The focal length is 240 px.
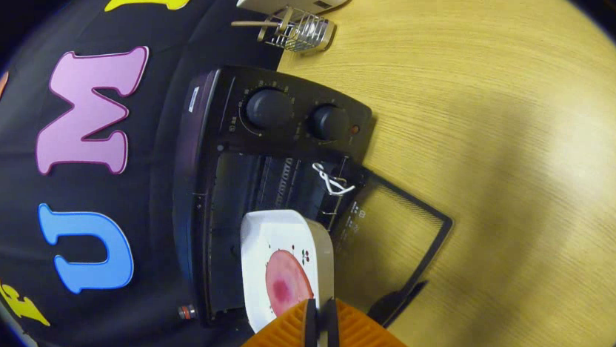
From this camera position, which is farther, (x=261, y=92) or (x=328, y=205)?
(x=328, y=205)

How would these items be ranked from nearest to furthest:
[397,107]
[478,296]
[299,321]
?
[299,321] → [478,296] → [397,107]

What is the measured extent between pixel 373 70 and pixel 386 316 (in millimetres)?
351

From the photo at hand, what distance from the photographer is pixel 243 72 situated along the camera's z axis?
16.4 centimetres

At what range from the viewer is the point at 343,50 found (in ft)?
1.10

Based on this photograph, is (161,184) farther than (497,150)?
Yes

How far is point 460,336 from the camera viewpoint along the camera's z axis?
14.8cm

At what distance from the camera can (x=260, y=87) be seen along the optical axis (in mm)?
176

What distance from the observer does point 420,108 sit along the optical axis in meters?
0.23

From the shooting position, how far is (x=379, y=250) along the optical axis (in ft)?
0.82

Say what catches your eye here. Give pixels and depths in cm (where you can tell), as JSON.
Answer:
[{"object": "wooden table", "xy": [511, 150], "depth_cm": 15.6}, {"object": "small wire holder", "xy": [296, 31]}, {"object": "black toaster oven", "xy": [229, 150], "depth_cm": 18.1}, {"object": "white plate", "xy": [281, 239]}, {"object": "wire rack", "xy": [333, 183]}]

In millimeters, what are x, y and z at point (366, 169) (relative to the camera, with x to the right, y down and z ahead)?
(64, -6, 255)

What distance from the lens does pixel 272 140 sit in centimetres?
19.7

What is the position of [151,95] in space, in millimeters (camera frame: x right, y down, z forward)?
(-415, -249, 495)

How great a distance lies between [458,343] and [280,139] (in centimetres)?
29.9

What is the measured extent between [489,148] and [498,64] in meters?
0.11

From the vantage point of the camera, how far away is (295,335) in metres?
0.09

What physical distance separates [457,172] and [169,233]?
0.72m
